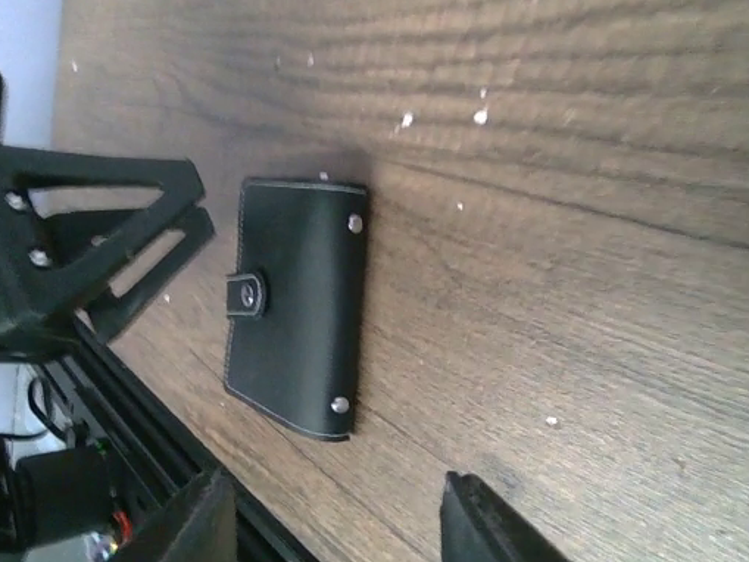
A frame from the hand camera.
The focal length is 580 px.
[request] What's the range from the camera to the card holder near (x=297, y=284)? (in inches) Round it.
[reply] 9 in, roughly.
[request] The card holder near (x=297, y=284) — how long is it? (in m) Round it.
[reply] It's 0.10 m long.
